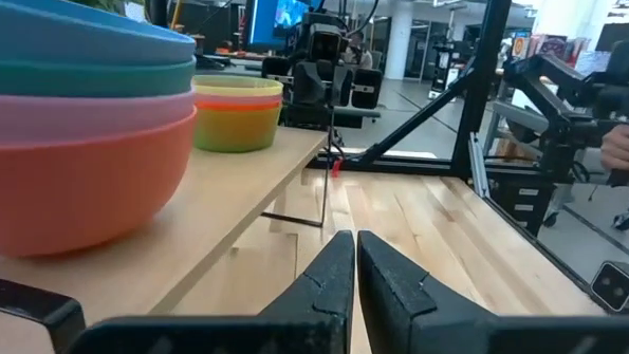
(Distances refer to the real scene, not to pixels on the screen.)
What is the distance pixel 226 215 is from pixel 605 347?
0.738ft

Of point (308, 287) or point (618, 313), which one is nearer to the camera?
point (308, 287)

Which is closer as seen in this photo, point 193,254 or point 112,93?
point 112,93

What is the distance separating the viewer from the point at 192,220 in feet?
0.754

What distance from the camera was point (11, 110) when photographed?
12.3 cm

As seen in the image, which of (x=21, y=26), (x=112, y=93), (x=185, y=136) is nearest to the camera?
(x=21, y=26)

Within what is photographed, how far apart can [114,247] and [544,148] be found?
0.889 m

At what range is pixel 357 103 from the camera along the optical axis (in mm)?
559

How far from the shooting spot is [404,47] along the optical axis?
448.9 cm

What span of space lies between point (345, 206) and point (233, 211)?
371 millimetres

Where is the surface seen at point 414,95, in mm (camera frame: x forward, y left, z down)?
(4216, -1242, -1003)

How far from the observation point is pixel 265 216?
54.4 cm

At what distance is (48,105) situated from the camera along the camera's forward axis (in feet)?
0.419

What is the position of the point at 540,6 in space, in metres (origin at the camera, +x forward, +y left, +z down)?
(3.136, -2.108, -1.585)

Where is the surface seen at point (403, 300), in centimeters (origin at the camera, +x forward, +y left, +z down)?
(6.2, -1.6, 2.3)

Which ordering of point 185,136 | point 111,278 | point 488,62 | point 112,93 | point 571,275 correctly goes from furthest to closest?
point 488,62 > point 571,275 > point 185,136 > point 111,278 > point 112,93

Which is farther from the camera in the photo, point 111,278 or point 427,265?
point 427,265

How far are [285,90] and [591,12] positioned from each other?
3669 millimetres

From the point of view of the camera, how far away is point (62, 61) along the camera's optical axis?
12.7cm

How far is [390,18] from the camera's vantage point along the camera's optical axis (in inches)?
173.23

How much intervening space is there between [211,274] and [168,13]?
1056 millimetres

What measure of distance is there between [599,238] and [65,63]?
3.094 m

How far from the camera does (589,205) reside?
268.6 cm
